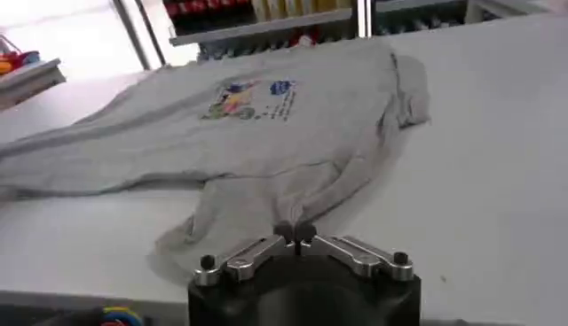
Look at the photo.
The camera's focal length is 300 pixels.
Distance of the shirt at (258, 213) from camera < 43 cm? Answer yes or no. Yes
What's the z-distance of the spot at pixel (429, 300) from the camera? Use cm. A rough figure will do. Estimated at 18 cm.
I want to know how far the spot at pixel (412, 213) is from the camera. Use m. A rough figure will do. 0.24 m or so.
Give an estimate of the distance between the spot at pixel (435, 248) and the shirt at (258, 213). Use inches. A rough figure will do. ~5 in
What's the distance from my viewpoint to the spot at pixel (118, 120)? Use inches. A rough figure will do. I'd say 19 in.
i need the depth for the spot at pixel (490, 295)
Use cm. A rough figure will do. About 18 cm.
